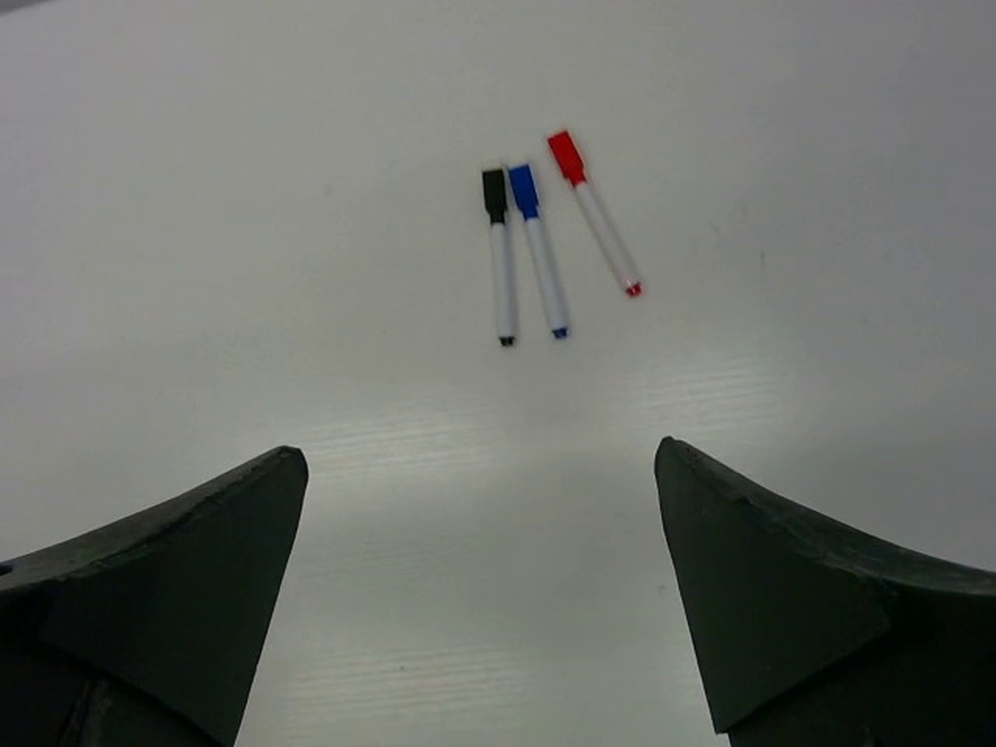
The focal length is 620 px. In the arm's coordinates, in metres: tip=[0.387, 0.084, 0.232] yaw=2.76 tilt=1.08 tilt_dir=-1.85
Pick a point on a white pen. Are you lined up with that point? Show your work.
White pen: pixel (523, 185)
Spot straight below the gripper: (561, 481)
Offset right in the picture ≈ -0.015 m
Offset up in the picture ≈ 0.170 m
Picture right, in the arm's axes = (cos(yaw), sin(yaw)) = (cos(2.76), sin(2.76)) = (-0.928, 0.372)
Picture up, in the arm's axes = (-sin(yaw), cos(yaw)) = (-0.372, -0.928)
Move = offset right * picture right + offset up * picture up = -0.015 * (-0.928, 0.372) + 0.170 * (-0.372, -0.928) = (-0.049, -0.163) m
Goal = tip + move = (0.387, 0.084) + (-0.049, -0.163) = (0.338, -0.079) m
Distance to move = sqrt((-0.049)^2 + (-0.163)^2) = 0.170 m
Lined up (within 0.02 m)? 0.170 >= 0.02, so no
